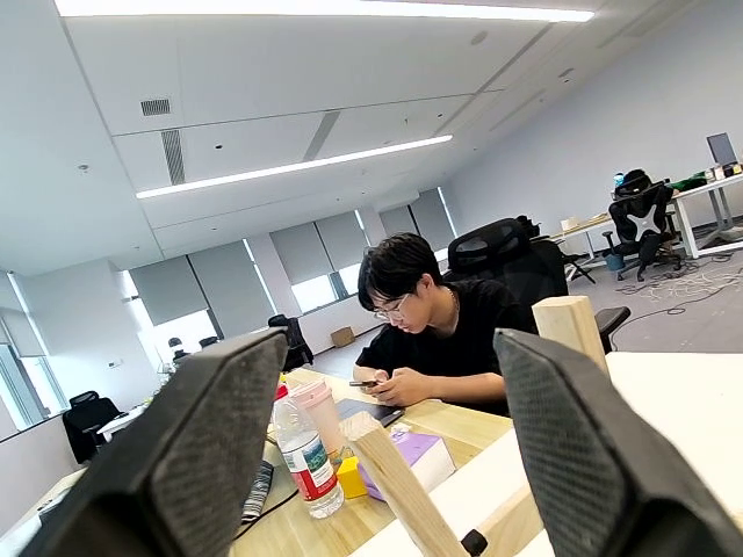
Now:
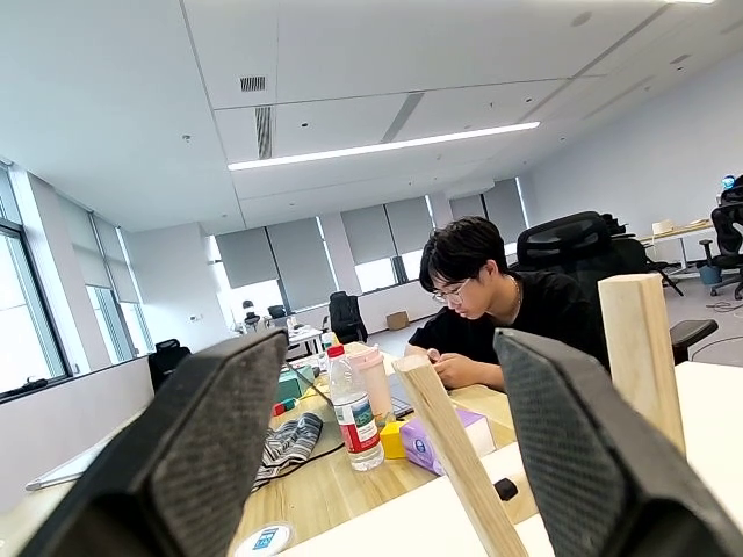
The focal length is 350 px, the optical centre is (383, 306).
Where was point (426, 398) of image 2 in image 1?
[380, 466]
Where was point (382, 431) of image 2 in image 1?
[339, 469]
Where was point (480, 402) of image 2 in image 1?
[433, 418]
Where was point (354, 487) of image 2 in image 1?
[315, 539]
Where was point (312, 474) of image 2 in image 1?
[267, 530]
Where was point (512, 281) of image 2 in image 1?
[448, 292]
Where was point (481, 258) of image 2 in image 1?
[416, 273]
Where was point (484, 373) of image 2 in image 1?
[434, 386]
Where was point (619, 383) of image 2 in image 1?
hidden
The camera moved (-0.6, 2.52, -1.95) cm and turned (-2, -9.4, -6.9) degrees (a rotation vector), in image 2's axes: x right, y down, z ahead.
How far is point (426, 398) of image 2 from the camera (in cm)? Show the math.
Match in image 1: (380, 466)
Lens distortion: small
Without the rotation = (380, 466) rotated by (2, 9.4, 6.9) degrees = (419, 455)
Disparity in y = 455 - 398 = 57 px
Pixels from centre = 455 - 306 = 149 px
Depth = (focal length · move down - pixels from centre · move ahead) / disparity = (350 · 2.52 - 149 · (-1.95)) / 57 = (882 - (-290.55)) / 57 = 1172.55 / 57 = 20.6 cm
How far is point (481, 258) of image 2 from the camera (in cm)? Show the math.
Match in image 1: (416, 273)
Lens distortion: small
Without the rotation = (416, 273) rotated by (2, 9.4, 6.9) degrees = (480, 267)
Disparity in y = 267 - 258 = 9 px, too small to triangulate
Estimated depth ≈ 82.1 cm
